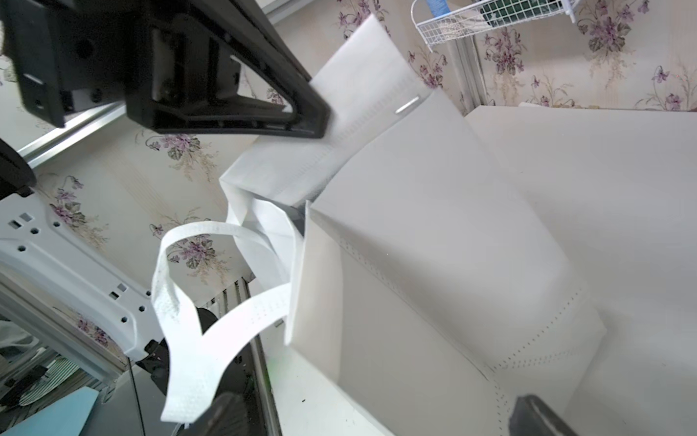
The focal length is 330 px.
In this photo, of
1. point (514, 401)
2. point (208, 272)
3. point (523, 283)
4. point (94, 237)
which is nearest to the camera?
point (523, 283)

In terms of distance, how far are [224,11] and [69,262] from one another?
1.109ft

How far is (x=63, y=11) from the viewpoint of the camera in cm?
12.3

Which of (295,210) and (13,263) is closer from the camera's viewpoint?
(295,210)

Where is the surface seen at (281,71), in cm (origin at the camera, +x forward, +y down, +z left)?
(14.4, -5.9, 2.8)

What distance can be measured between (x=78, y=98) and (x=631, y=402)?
15.57 inches

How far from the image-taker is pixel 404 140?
0.518 ft

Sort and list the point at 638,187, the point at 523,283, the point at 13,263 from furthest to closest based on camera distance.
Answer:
the point at 638,187, the point at 13,263, the point at 523,283

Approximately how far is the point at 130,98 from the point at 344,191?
10.3cm

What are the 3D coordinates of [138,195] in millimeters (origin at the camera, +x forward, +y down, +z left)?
(658, -39, 398)

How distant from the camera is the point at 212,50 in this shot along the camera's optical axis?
0.154 metres

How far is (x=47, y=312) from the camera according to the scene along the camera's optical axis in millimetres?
625

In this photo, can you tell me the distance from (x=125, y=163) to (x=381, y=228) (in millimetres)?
638

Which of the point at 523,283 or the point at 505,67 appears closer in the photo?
the point at 523,283

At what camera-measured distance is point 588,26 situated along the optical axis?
55.5 centimetres

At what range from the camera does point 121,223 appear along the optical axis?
66.1cm

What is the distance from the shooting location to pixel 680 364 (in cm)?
24.7

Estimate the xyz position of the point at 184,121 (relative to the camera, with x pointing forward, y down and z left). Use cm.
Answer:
(16.1, -4.2, 7.6)

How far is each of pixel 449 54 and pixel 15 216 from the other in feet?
2.728

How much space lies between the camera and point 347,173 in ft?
0.525

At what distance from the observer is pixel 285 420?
1.339ft

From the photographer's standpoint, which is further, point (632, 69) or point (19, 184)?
point (632, 69)
